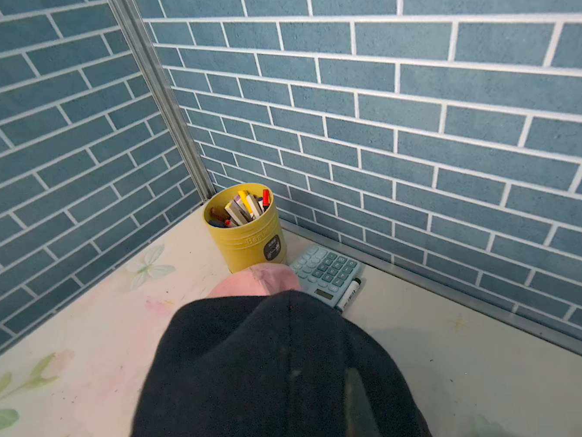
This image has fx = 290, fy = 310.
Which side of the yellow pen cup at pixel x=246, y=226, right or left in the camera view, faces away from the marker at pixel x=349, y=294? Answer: left
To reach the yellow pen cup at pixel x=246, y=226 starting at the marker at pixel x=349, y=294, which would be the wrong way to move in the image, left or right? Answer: right
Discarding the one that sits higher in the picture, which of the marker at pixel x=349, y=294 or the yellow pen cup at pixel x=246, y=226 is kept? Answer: the marker
